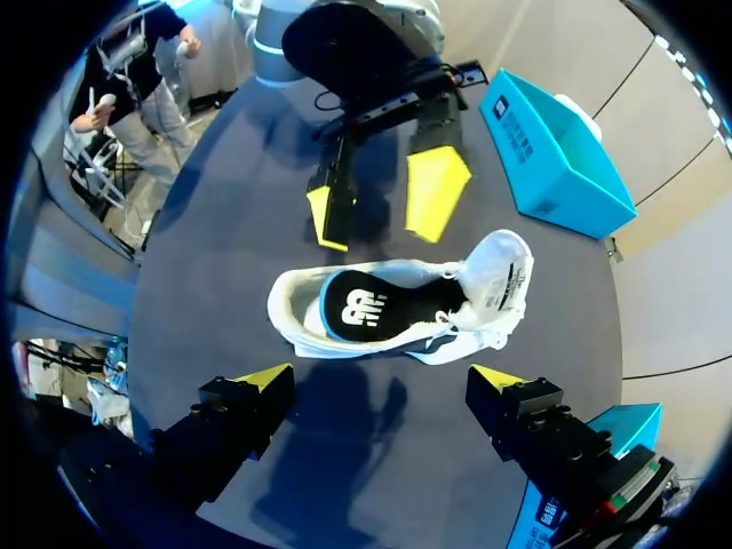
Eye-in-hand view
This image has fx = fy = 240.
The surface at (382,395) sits 25.7 centimetres from the camera.
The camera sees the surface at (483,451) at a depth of 24.7 centimetres.
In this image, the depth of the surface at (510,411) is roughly 6.3 centimetres.
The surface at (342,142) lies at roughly 14.1 centimetres from the camera.
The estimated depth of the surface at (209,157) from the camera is 32.0 centimetres.
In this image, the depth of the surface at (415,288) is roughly 21.4 centimetres.
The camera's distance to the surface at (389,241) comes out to 31.6 centimetres.
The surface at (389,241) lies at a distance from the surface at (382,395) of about 19.3 centimetres.
